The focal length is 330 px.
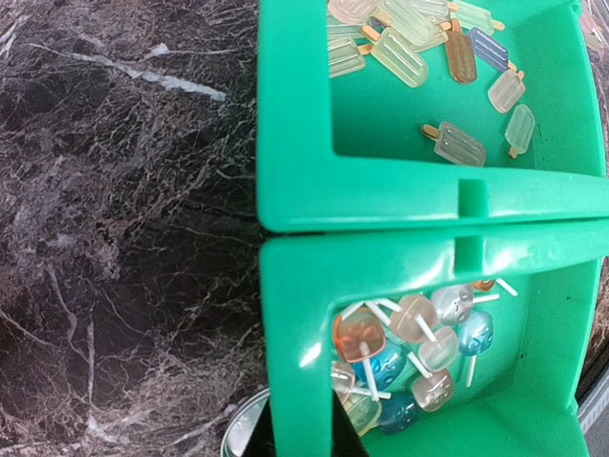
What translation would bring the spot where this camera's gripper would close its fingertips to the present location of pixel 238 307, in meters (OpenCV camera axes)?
(-0.029, -0.019, 0.051)

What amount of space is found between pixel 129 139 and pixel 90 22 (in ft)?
0.236

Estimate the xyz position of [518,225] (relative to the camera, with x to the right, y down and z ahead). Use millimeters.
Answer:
(45, -1, 56)

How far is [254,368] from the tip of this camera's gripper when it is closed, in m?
0.059

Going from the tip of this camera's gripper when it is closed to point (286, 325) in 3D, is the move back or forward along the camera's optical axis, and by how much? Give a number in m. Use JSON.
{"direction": "back", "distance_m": 0.044}

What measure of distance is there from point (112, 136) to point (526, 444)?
0.837ft

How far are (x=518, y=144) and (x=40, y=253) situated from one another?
0.246 meters

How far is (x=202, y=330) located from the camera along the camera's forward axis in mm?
140

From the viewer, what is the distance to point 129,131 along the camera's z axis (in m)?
0.129

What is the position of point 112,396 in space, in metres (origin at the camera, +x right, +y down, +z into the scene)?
(-0.092, 0.083, 0.131)

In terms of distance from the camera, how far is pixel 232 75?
0.137m

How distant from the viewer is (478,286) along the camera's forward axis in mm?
140

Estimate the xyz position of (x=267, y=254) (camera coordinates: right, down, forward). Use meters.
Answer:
(-0.004, 0.004, 0.047)

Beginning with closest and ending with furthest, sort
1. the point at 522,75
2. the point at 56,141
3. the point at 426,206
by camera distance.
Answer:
1. the point at 426,206
2. the point at 56,141
3. the point at 522,75

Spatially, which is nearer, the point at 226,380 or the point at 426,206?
the point at 426,206

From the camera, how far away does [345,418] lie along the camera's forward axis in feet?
0.240

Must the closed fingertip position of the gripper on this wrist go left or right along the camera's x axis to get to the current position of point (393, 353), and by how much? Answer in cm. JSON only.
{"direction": "right", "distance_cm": 3.9}

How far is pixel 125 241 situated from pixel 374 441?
0.491 ft

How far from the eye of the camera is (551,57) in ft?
0.402

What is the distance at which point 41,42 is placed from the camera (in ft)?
0.373

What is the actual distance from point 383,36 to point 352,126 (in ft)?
0.152

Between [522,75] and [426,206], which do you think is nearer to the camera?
[426,206]

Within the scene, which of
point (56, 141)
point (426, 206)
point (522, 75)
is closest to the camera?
point (426, 206)

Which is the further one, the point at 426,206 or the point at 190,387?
the point at 190,387

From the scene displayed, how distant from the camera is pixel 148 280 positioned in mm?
134

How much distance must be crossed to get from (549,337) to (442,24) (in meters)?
0.176

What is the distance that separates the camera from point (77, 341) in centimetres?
12.7
